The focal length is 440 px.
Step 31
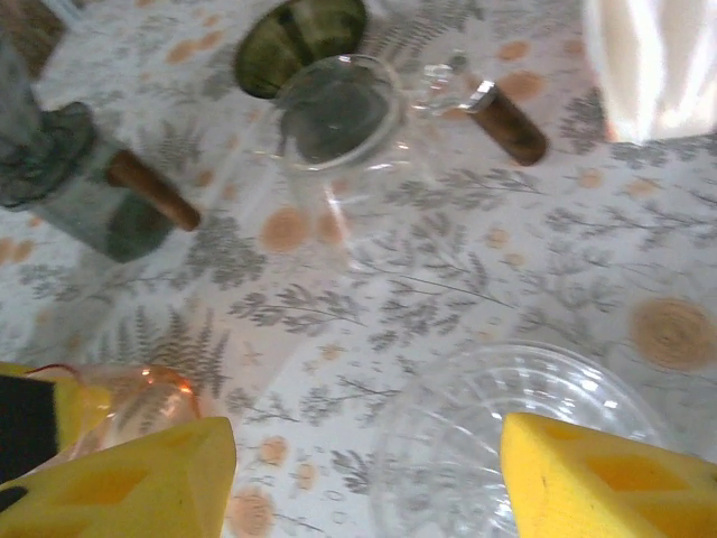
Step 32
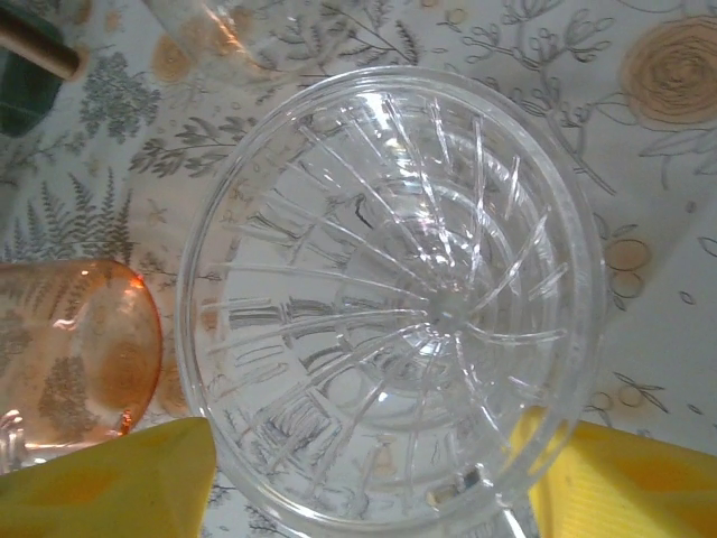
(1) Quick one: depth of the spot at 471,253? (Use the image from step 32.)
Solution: 6.7 inches
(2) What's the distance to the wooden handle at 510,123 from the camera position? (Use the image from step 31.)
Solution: 9.3 inches
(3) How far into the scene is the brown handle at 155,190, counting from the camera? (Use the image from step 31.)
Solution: 12.6 inches
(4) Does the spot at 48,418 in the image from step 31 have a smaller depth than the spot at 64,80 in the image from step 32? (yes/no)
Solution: yes
